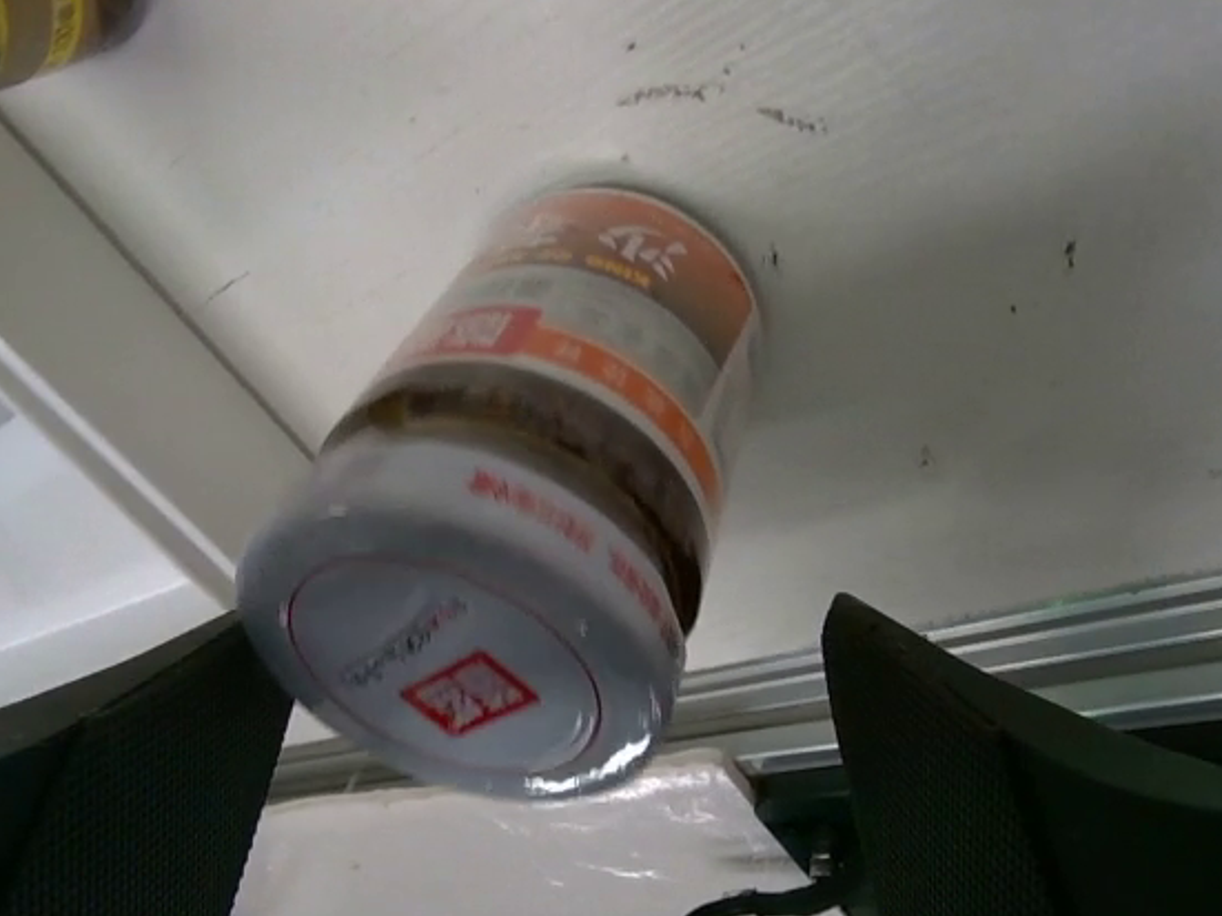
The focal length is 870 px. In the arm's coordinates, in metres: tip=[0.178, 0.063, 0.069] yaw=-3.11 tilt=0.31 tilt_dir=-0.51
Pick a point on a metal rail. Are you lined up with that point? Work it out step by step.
Metal rail: pixel (1043, 659)
Going straight down, the gripper lands at: (562, 613)
Offset right in the image ≈ 0.104 m
Offset up in the image ≈ -0.061 m
Image right, in the arm's axes = (cos(yaw), sin(yaw)) = (cos(-3.11), sin(-3.11)) = (-1.000, -0.032)
Image up, in the arm's axes = (-sin(yaw), cos(yaw)) = (0.032, -1.000)
Move = offset right × image right + offset up × image up = 0.104 × (-1.000, -0.032) + (-0.061) × (0.032, -1.000) = (-0.106, 0.058) m
Goal = tip + move = (0.178, 0.063) + (-0.106, 0.058) = (0.072, 0.121) m
Length of the move = √((-0.106)² + 0.058²) = 0.121 m
Lined up (within 0.02 m)? 0.121 ≥ 0.02, so no
